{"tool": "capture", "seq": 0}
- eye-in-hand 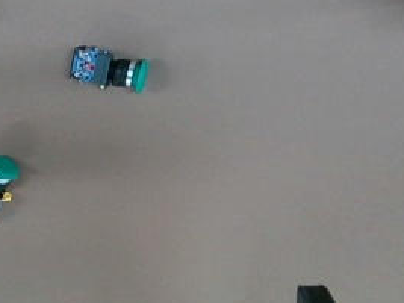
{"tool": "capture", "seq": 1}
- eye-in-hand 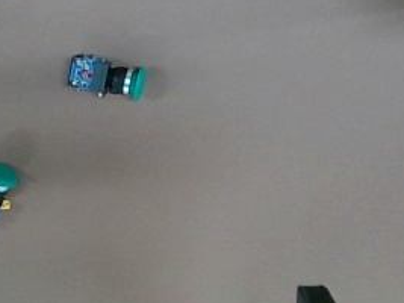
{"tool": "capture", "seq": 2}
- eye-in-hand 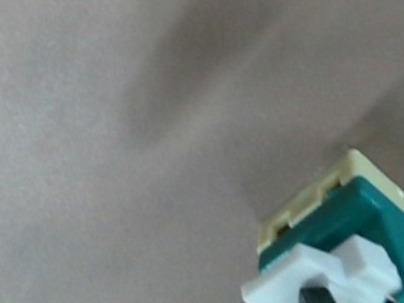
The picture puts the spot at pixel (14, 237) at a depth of 9 in.
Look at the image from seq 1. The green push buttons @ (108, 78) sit 24 in from the camera.
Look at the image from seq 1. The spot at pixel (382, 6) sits 24 in from the camera.
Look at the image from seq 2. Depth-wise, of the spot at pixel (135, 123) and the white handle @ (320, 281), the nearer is the white handle @ (320, 281).
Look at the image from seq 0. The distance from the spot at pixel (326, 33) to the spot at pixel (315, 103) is 3 in.
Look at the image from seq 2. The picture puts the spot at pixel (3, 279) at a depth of 10 in.
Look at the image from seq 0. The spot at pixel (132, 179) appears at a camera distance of 27 in.
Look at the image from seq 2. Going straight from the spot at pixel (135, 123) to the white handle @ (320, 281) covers 3 in.
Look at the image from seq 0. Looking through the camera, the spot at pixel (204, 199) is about 27 in away.
